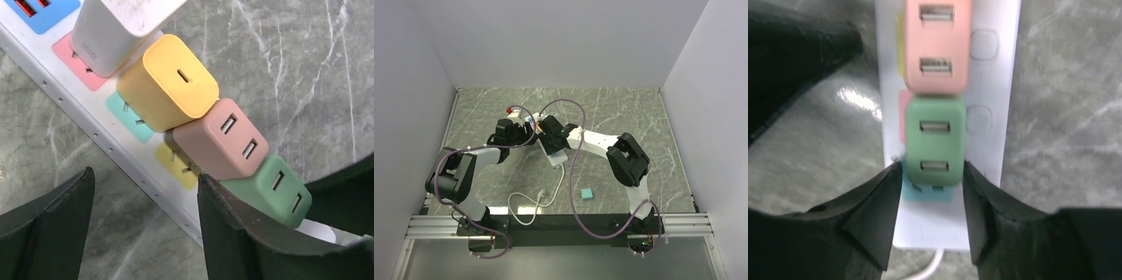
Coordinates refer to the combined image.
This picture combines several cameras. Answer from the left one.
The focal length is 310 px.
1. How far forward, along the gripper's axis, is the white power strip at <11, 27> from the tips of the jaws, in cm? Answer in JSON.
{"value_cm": 7}
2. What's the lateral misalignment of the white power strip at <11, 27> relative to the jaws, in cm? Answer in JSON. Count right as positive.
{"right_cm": -7}
